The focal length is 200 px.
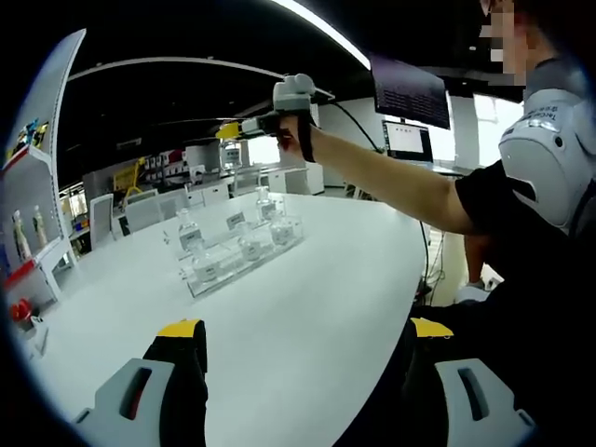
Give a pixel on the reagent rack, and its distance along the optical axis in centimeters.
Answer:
[237,256], 41.1 centimeters

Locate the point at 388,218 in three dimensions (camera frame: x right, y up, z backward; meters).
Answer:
(0.312, 0.032, -0.681)

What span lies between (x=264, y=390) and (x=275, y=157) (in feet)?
19.125

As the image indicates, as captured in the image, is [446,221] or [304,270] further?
[304,270]

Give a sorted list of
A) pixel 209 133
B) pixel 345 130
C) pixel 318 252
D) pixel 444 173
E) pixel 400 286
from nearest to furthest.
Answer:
1. pixel 400 286
2. pixel 318 252
3. pixel 444 173
4. pixel 345 130
5. pixel 209 133

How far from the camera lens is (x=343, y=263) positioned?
16.85 inches

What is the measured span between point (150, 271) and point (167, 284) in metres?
0.127

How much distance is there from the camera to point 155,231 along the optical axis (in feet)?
2.564

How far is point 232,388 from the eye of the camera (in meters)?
0.162

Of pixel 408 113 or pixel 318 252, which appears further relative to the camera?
pixel 408 113

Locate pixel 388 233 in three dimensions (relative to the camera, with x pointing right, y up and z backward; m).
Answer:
(0.255, -0.019, -0.556)

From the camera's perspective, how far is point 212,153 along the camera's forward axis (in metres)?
5.864

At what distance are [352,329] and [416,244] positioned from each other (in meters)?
0.334

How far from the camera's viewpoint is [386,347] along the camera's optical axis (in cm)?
20.6

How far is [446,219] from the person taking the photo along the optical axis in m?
0.274

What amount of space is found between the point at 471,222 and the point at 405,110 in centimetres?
82.7

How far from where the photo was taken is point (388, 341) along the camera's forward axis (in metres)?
0.216

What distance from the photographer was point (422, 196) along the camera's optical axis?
0.283m
